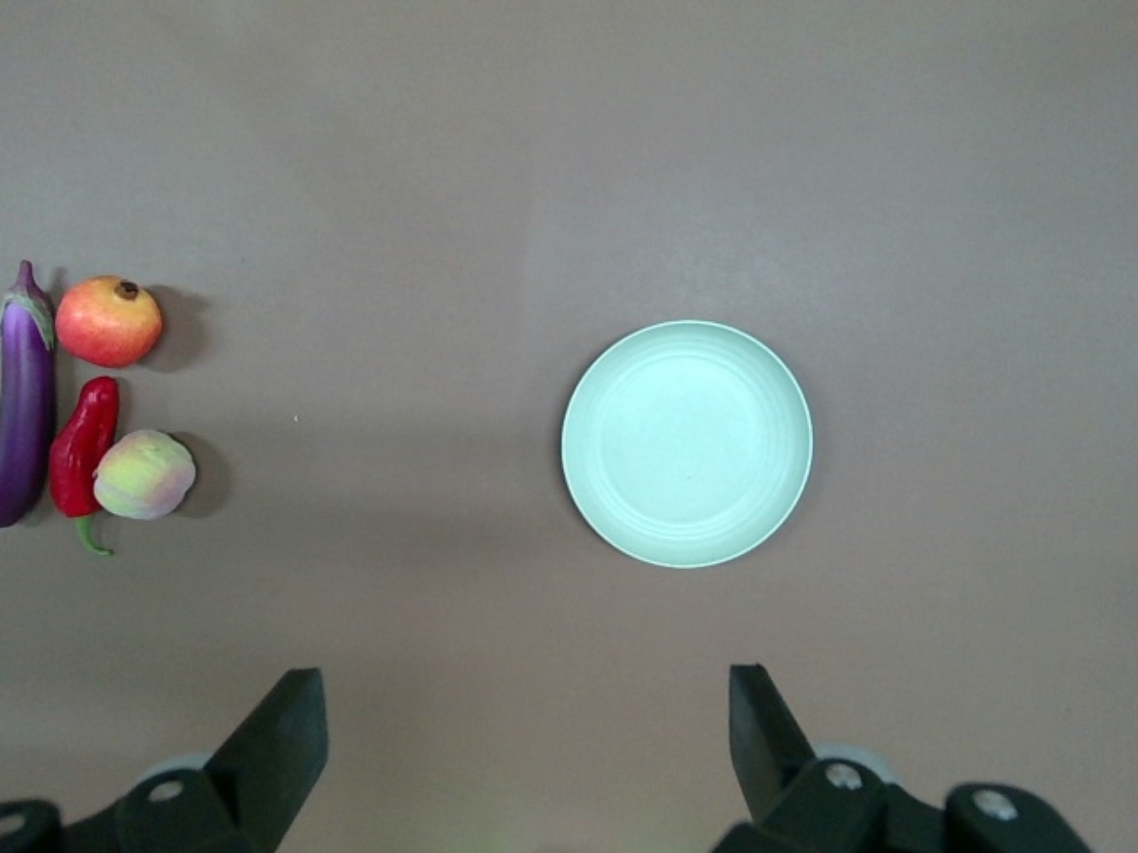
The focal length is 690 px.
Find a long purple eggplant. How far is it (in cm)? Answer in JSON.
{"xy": [25, 311], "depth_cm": 62.8}
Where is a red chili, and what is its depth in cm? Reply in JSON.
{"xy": [84, 439], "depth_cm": 62.6}
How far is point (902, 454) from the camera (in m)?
0.635
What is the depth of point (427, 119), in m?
0.615
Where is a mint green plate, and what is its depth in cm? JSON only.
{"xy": [685, 434], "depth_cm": 63.6}
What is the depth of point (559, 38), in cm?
60.1
